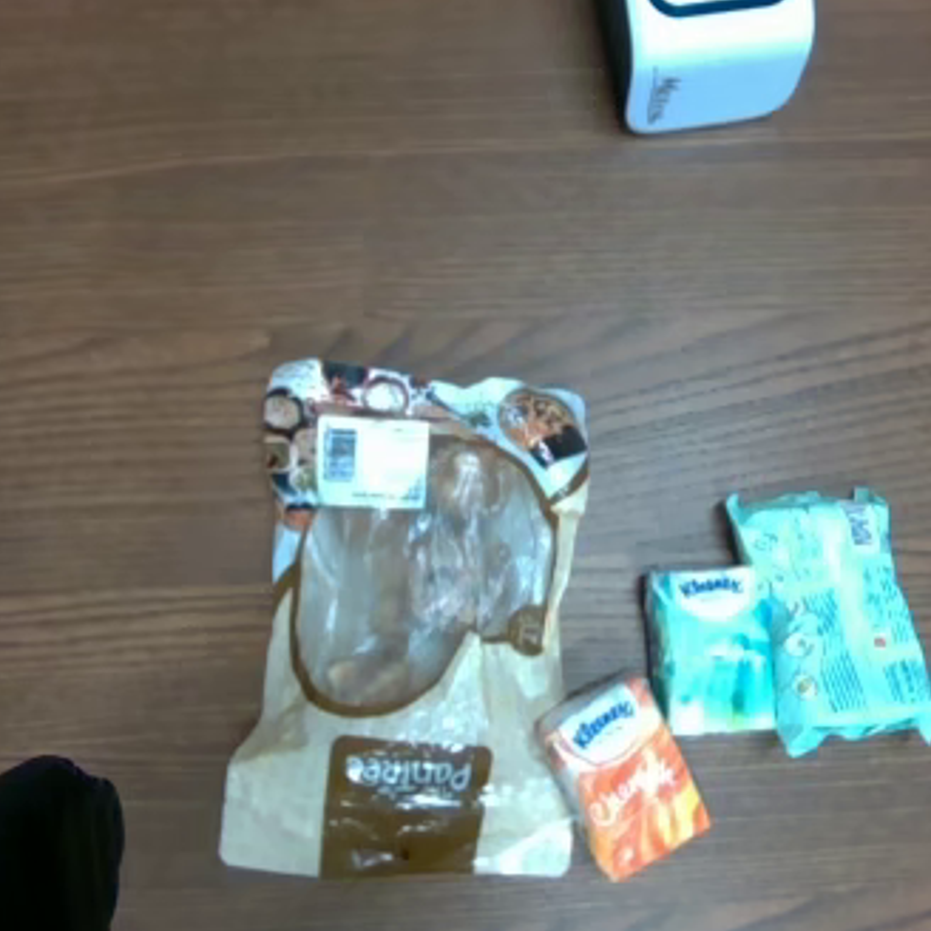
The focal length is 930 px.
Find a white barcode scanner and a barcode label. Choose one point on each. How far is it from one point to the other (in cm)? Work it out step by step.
White barcode scanner: pixel (711, 32), depth ≈ 42.0 cm
Barcode label: pixel (370, 447), depth ≈ 41.0 cm
Gap across the image ≈ 24.4 cm
Depth gap = 42.0 − 41.0 = 1.0 cm
Distance = √(gap across the image² + depth gap²) = √(24.4² + 1.0²) = 24.4 cm
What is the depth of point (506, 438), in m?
0.425
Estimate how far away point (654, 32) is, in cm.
41.7
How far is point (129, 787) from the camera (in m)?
0.414
